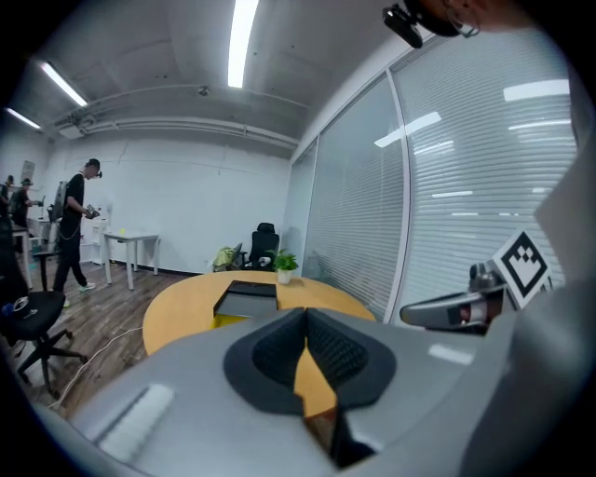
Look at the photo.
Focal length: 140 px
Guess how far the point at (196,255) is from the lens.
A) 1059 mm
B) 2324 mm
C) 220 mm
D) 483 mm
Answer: B
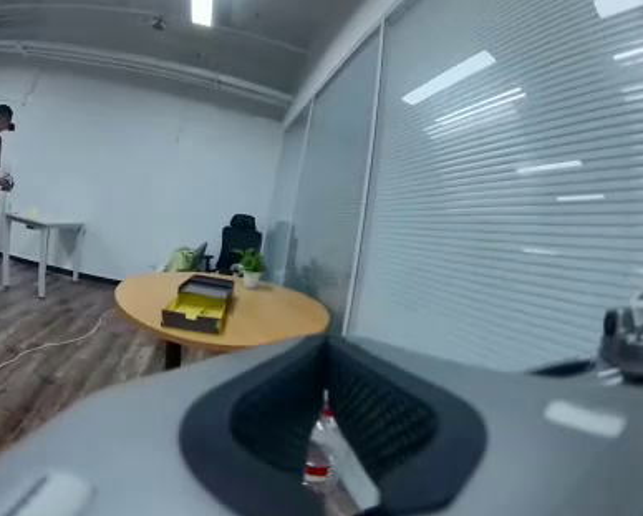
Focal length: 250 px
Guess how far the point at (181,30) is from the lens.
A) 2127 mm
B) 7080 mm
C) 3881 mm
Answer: A
